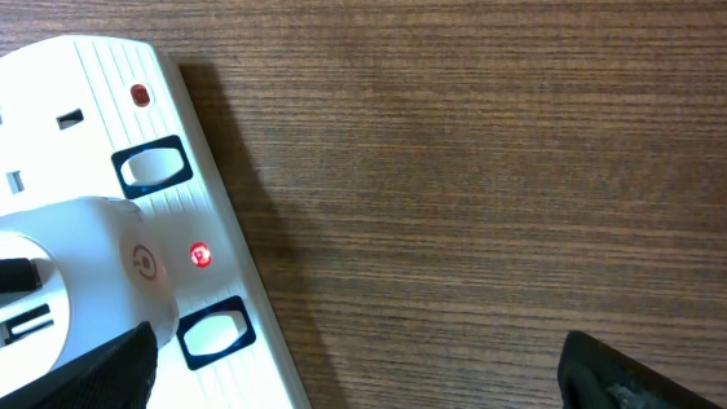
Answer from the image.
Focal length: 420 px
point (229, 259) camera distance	0.129 meters.
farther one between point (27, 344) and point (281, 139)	Point (281, 139).
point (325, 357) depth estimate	0.142 meters.
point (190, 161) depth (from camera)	0.129 meters.
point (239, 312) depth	0.127 meters.
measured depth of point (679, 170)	0.138 meters.
